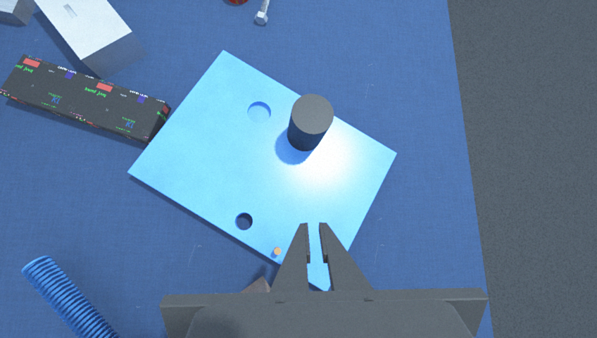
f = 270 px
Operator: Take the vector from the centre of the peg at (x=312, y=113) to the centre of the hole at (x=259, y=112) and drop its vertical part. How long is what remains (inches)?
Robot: approximately 2.0 inches
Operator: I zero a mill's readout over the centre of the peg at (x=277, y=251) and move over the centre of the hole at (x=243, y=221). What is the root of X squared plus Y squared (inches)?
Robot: approximately 1.6 inches
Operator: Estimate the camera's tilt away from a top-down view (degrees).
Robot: approximately 14°
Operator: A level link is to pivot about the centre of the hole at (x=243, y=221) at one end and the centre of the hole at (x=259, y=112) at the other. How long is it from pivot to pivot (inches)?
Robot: approximately 4.3 inches
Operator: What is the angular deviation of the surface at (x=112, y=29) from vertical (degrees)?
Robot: approximately 90°
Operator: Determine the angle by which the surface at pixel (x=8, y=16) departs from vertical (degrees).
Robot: approximately 0°
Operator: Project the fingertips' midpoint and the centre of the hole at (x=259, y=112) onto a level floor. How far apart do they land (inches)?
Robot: approximately 4.8 inches
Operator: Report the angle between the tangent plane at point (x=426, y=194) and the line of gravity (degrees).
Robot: approximately 90°
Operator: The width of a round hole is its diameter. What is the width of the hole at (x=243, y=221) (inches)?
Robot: approximately 0.7 inches
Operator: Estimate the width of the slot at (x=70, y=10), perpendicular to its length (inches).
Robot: approximately 0.2 inches
